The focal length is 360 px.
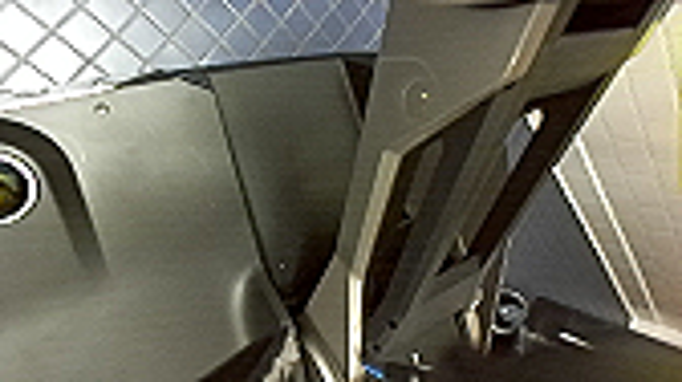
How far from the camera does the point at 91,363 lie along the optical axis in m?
0.289

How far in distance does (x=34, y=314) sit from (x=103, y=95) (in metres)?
0.174

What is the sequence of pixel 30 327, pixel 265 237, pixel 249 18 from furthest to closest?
pixel 249 18 → pixel 265 237 → pixel 30 327

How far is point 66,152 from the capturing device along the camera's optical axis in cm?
27.5

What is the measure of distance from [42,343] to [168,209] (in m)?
0.133

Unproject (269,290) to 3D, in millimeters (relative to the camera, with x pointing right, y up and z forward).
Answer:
(-64, -86, 352)

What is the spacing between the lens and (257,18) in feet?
1.956

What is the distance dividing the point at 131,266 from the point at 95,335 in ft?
0.195

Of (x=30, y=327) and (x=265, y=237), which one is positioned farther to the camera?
(x=265, y=237)

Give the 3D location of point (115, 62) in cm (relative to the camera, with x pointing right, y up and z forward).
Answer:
(-30.6, 19.2, 50.2)

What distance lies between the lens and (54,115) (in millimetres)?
269

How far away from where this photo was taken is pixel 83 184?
28.1cm

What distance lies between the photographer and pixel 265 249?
40.8 cm

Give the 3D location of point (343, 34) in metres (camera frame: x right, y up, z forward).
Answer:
(0.013, 0.312, 0.681)

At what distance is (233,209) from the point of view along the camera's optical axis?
342mm

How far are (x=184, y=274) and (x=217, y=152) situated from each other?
113 millimetres

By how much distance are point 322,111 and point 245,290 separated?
21.8 centimetres

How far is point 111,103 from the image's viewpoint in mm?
287

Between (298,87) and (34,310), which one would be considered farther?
(298,87)

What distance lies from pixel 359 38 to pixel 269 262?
49.4 cm

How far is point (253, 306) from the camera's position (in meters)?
0.362

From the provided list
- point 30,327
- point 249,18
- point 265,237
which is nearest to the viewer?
point 30,327

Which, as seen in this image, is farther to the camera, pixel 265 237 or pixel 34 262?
pixel 265 237
